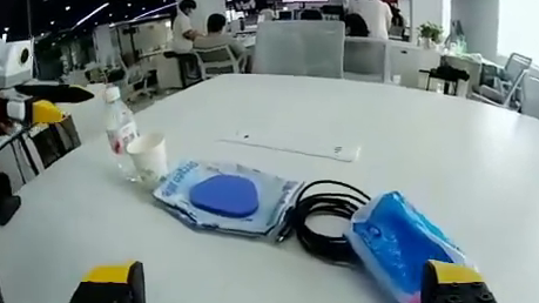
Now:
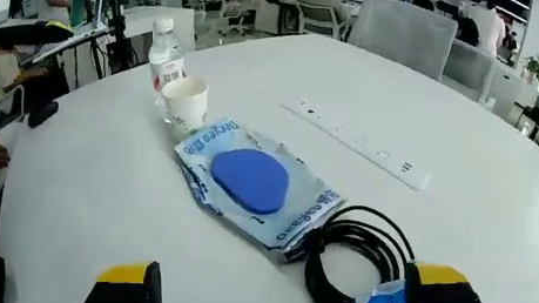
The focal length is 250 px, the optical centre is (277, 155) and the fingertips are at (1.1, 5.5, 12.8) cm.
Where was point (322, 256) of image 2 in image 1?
[306, 223]
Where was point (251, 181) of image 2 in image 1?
[228, 196]
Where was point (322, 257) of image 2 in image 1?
[306, 224]
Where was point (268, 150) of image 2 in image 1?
[229, 172]
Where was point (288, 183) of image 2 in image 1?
[256, 188]
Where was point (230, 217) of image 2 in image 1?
[224, 226]
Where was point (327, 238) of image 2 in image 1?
[302, 211]
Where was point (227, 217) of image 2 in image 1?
[221, 227]
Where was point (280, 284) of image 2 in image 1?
[281, 256]
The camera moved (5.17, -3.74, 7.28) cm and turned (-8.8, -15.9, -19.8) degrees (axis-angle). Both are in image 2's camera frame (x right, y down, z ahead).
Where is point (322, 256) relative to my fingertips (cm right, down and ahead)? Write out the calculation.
Same point in image 1: (306, 223)
Lens distortion: too large to triangulate
Depth ≈ 24.1 cm
Right of the camera ≈ 4.7 cm
Down from the camera ≈ 10.5 cm
Offset = (right, down, depth) - fingertips = (4.7, 10.5, 24.1) - (1.1, 5.5, 12.8) = (3.6, 5.0, 11.3) cm
If I closed now, would that point be between the fingertips? no
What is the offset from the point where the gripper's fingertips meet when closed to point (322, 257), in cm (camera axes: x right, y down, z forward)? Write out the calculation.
Same point in image 1: (306, 224)
Lens distortion: too large to triangulate
Depth ≈ 24.1 cm
Right of the camera ≈ 4.7 cm
Down from the camera ≈ 10.6 cm
Offset = (right, down, depth) - fingertips = (4.7, 10.6, 24.1) - (1.1, 5.5, 12.8) = (3.6, 5.1, 11.3) cm
If I closed now, would that point be between the fingertips? no
